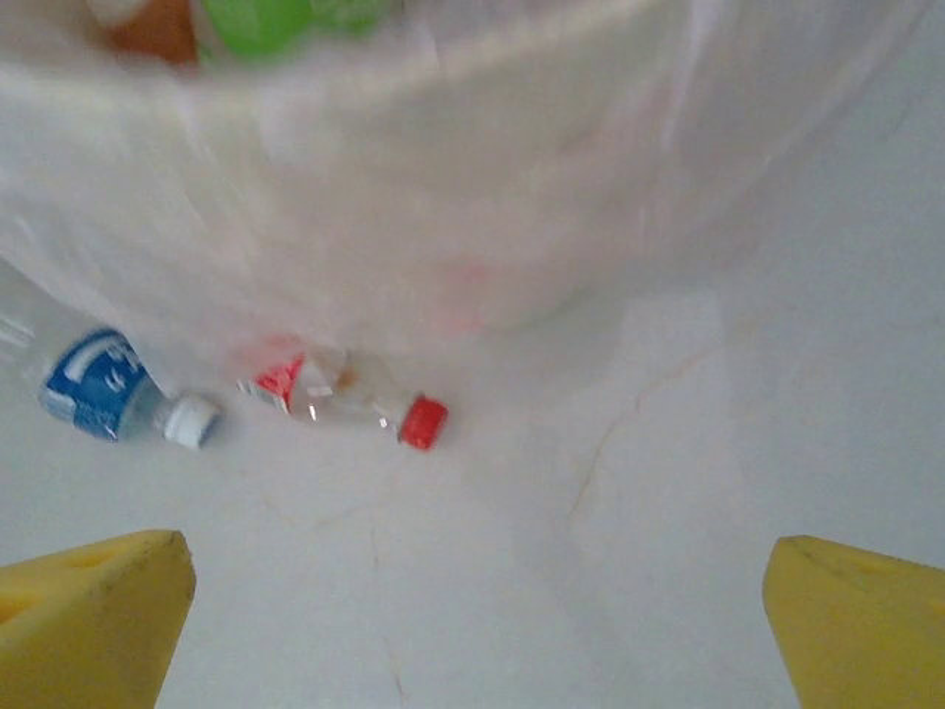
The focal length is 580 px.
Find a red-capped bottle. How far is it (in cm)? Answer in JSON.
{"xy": [347, 395], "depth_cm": 37.7}
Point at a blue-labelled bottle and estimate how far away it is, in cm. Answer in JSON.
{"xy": [96, 387], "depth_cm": 33.7}
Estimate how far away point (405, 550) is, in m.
0.36
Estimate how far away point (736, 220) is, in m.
0.37
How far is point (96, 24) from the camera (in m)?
0.19
